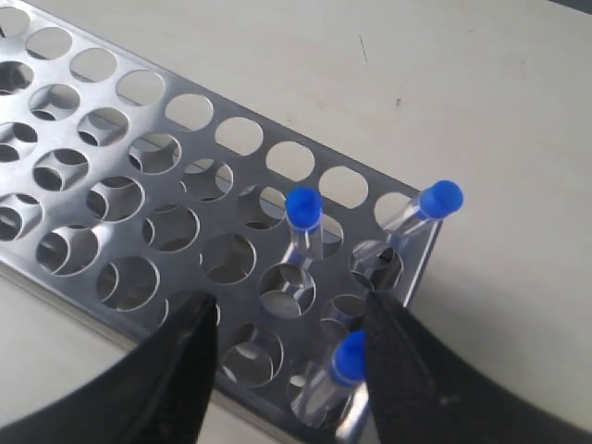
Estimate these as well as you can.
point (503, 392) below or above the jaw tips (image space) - below
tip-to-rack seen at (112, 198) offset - 75 mm left, 6 mm up, 80 mm forward
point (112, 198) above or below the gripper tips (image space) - above
